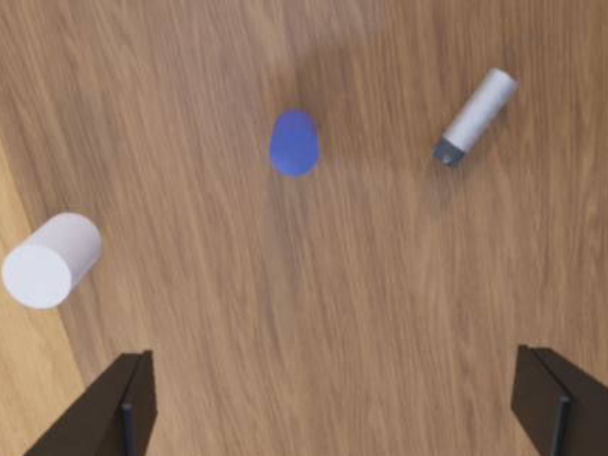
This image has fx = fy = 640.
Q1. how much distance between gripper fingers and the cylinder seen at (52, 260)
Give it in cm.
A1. 33.3 centimeters

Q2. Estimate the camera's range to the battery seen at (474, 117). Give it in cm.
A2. 43.5 centimeters

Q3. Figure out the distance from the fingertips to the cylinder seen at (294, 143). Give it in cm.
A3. 27.5 centimeters

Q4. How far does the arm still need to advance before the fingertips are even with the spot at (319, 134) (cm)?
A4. 34.8 centimeters

